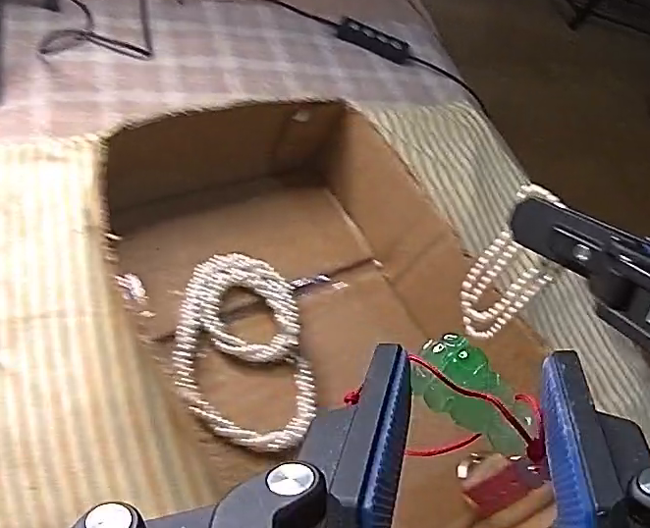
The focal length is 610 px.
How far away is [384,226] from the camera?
1.196 feet

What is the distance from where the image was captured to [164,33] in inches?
17.04

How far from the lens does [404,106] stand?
19.18 inches

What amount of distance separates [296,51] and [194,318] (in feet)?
0.89

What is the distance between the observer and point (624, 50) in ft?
5.75

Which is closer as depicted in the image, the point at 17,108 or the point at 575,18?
the point at 17,108

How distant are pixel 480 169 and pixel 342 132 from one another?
0.15m

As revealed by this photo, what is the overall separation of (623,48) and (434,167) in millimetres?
1726

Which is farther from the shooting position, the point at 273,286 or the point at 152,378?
the point at 273,286

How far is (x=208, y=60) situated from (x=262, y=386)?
0.26 m

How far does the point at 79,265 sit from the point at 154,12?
24.0 centimetres

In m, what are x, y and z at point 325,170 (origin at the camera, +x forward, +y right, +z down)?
(0.390, 0.000, -0.060)

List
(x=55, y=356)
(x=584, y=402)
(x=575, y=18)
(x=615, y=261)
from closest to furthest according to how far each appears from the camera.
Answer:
1. (x=584, y=402)
2. (x=615, y=261)
3. (x=55, y=356)
4. (x=575, y=18)

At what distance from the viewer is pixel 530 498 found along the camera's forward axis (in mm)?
267

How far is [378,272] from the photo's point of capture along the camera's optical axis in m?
0.37

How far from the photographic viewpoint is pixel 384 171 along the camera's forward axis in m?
0.35

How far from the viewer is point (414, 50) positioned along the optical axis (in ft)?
1.78

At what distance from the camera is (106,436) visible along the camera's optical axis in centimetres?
26.1

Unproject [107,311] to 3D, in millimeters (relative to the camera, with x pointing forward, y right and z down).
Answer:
(296, -113, 25)

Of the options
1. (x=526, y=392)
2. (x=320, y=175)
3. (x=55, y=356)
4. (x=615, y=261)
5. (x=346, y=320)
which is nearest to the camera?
(x=615, y=261)

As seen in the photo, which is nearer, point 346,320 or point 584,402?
point 584,402

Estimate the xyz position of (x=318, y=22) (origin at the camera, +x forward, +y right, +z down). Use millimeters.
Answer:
(519, -12, -216)

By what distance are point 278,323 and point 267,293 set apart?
0.056 feet
